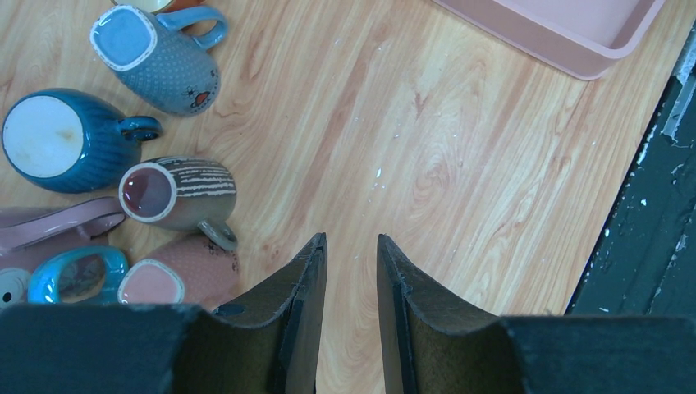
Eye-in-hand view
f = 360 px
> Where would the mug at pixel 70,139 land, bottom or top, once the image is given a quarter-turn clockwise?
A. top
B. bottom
A
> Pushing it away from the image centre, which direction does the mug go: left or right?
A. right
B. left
B
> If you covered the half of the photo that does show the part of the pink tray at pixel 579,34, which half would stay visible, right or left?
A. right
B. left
B
